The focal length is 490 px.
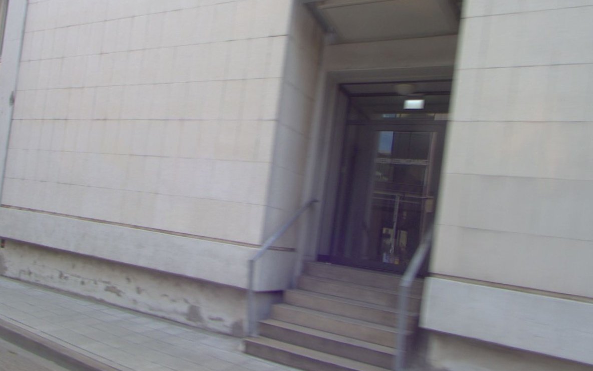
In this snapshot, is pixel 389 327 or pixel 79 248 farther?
pixel 79 248

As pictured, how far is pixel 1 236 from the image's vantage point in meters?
8.04

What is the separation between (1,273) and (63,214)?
6.37ft

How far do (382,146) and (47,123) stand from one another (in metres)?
6.67

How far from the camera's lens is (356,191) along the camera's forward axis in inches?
382

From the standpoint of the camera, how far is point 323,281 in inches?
254

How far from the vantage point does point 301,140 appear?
6819 mm

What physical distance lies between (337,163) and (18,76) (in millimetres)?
5822

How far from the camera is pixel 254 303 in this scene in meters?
6.10

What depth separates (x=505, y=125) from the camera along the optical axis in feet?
16.7

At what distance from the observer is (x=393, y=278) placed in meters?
6.33

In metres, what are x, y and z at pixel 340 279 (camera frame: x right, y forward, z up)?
(0.58, 6.62, -1.20)

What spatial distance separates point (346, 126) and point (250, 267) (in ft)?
11.1

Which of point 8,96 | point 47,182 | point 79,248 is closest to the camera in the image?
point 79,248

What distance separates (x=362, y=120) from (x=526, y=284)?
150 inches

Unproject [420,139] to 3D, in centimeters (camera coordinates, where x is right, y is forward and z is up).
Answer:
(258, 1091, 91)

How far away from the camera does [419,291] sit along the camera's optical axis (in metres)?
6.18

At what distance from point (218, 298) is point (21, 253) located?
412cm

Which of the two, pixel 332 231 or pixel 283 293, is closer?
pixel 283 293

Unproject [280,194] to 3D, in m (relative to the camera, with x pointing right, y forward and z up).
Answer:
(-0.20, 6.37, -0.11)

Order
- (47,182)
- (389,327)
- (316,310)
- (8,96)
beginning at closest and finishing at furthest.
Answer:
(389,327) < (316,310) < (47,182) < (8,96)

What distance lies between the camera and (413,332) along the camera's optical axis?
18.7ft

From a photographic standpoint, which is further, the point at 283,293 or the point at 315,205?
the point at 315,205
